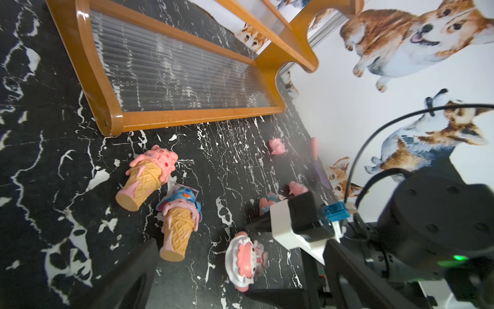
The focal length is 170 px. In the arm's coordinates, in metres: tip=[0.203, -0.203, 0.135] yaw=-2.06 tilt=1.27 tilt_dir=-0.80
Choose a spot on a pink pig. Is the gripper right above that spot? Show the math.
Pink pig: pixel (278, 148)
Spot straight below the gripper: (148, 269)
Offset right in the picture ≈ 0.224 m
Offset up in the picture ≈ 0.250 m
Picture right, in the arm's axes = (cos(yaw), sin(yaw)) = (cos(-2.06), sin(-2.06)) = (-0.470, -0.883)
Picture up, in the arm's axes = (-sin(yaw), cos(yaw)) = (0.883, -0.470)
Move = offset right · picture right + offset up · picture up = 0.224 · (-0.470, -0.883) + 0.250 · (0.883, -0.470) = (0.115, -0.315) m
New position = tip + move = (0.203, -0.203) + (0.115, -0.315) = (0.318, -0.518) m
Length of the move = √(0.115² + (-0.315)²) = 0.335 m
Lined up (within 0.02 m)? 0.335 ≥ 0.02, so no
